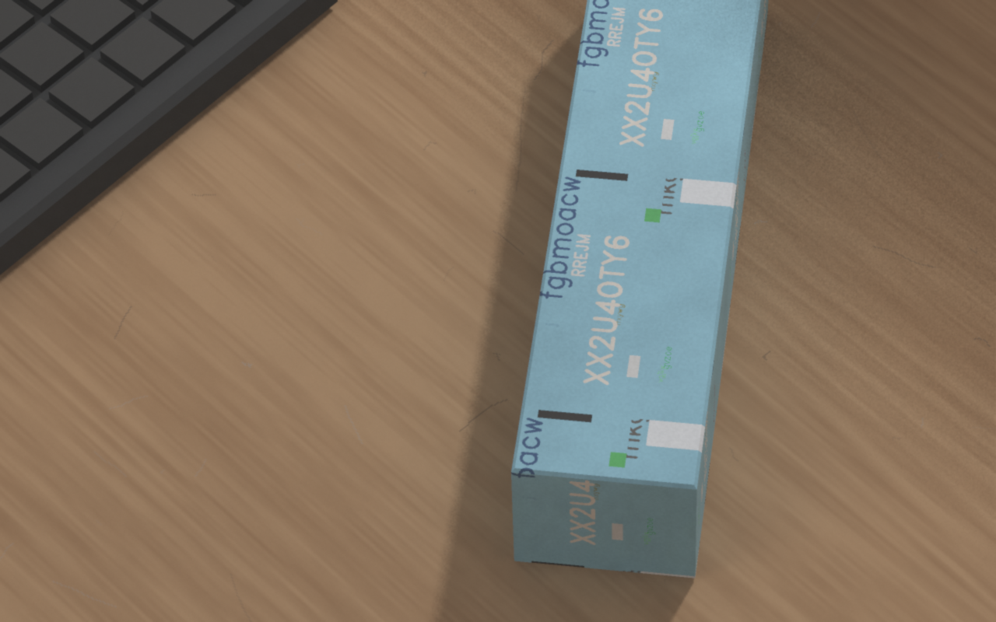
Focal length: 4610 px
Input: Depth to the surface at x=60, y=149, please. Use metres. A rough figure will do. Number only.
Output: 1.2
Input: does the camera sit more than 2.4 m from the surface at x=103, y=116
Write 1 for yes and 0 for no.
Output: 0
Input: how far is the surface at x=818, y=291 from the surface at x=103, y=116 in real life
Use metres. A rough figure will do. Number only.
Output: 0.2
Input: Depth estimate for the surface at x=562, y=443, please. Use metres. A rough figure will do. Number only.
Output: 1.1
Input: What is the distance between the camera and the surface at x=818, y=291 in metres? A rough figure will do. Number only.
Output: 1.2
